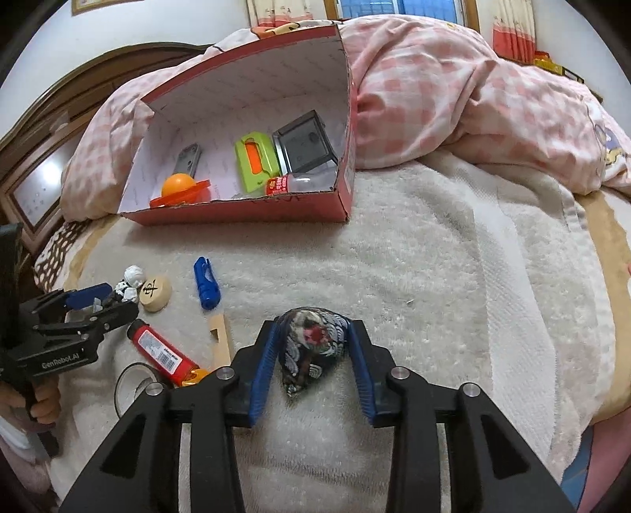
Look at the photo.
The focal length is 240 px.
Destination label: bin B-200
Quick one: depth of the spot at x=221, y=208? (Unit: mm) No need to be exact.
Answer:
Around 183 millimeters.
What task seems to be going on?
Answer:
A gripper is handling a small object over a bed, perhaps to put it in the open box.
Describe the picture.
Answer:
A black and blue gripper is at a dark patterned pouch above a pale towel on a bed, with small items scattered around and an open box holding more.
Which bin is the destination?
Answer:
Bin B-200
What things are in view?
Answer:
Gripper, dark patterned pouch, open box, red tube, blue clip, wooden pieces, towel, pink checked quilt
